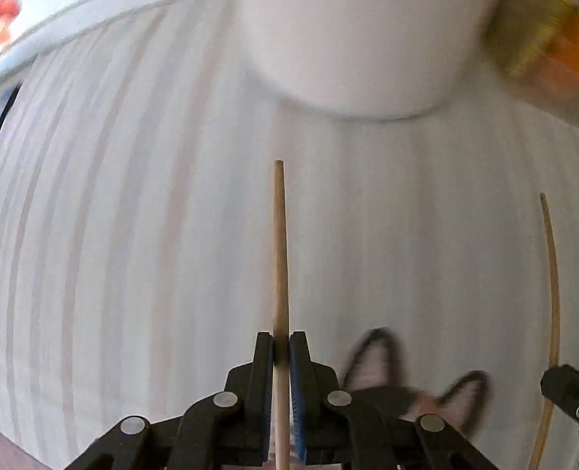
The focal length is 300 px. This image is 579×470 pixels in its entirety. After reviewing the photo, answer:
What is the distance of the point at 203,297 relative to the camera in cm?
16.8

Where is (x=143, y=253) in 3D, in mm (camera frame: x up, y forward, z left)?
(-11, 178, 95)

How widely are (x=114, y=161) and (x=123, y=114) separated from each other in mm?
46

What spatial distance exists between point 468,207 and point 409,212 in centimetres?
4.4

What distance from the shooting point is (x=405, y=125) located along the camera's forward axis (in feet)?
0.61

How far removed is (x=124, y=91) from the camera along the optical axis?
21.4 centimetres

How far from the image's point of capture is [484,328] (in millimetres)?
152

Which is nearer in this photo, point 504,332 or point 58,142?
point 504,332

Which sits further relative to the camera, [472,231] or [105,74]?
[105,74]

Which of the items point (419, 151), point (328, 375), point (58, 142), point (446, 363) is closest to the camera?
point (328, 375)

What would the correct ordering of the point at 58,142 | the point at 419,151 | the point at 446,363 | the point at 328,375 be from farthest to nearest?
the point at 58,142
the point at 419,151
the point at 446,363
the point at 328,375

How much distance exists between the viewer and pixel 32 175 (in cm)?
20.7

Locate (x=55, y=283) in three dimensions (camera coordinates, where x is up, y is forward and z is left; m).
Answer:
(-0.034, 0.179, 0.182)

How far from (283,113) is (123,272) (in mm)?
151

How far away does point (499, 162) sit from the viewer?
0.18 m

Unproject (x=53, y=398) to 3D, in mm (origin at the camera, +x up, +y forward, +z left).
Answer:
(-127, 157, 191)

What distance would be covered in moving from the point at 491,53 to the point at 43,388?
1.636ft

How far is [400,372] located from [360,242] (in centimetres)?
8.0

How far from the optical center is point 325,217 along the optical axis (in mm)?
174

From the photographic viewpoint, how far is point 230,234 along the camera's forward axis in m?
0.18

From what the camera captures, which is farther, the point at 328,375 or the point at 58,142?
the point at 58,142

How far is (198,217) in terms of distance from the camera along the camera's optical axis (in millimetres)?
180

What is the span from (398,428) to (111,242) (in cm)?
19.9
